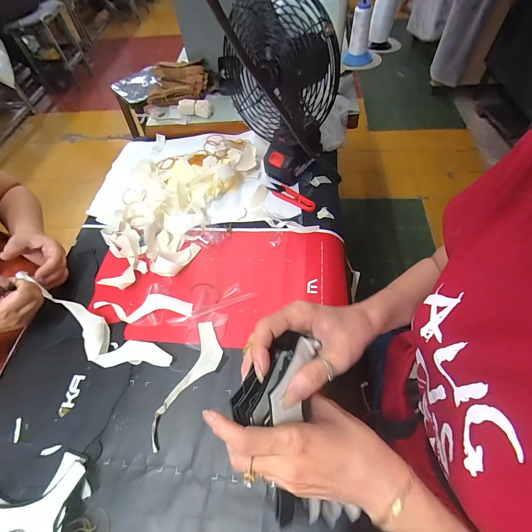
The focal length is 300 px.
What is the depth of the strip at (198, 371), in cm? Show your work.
Endpoints: (213, 329), (154, 453)
Actual size ≈ 19.3 cm
Size in the image = √((213 - 154)² + (453 - 329)²) = 137 px
Distance from the camera = focal length × actual size / size in the image = 300 × 19.3 / 137 = 42.3 cm
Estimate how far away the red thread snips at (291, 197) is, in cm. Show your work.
Endpoints: (268, 183), (315, 210)
Actual size ≈ 10.7 cm
Size in the image = √((315 - 268)² + (210 - 183)²) = 54 px
Distance from the camera = focal length × actual size / size in the image = 300 × 10.7 / 54 = 59.4 cm
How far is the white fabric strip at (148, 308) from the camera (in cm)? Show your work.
Endpoints: (94, 308), (178, 299)
Actual size ≈ 13.9 cm
Size in the image = √((178 - 94)² + (308 - 299)²) = 84 px
Distance from the camera = focal length × actual size / size in the image = 300 × 13.9 / 84 = 49.6 cm
